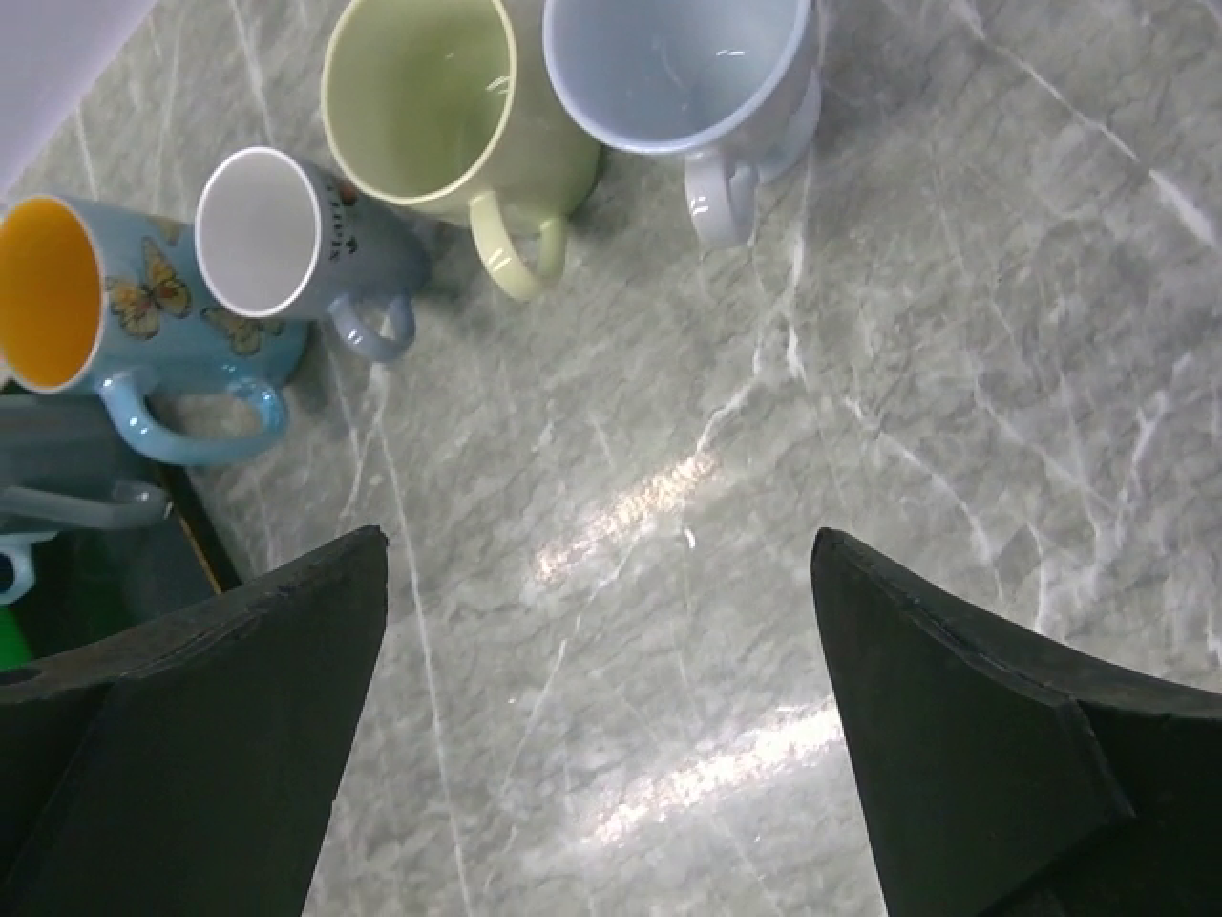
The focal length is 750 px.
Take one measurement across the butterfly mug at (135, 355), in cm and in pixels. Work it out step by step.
Real size ≈ 9.8 cm
Endpoints: (117, 428), (170, 221)
Size in the image = √((170 - 117)² + (428 - 221)²) = 214 px
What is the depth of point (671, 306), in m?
0.334
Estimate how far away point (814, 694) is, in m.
0.322
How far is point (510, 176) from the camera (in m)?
0.281
